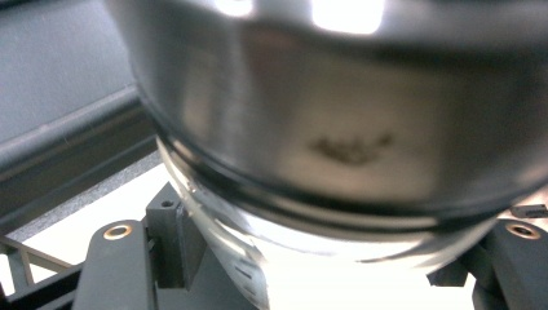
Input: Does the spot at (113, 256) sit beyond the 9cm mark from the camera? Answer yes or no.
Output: No
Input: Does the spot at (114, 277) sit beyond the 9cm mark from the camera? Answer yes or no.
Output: No
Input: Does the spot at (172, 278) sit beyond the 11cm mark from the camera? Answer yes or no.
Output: No
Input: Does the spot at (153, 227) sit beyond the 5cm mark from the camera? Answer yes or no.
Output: Yes
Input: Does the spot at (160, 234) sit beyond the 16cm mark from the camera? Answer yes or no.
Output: No
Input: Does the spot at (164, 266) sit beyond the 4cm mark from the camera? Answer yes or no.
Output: Yes
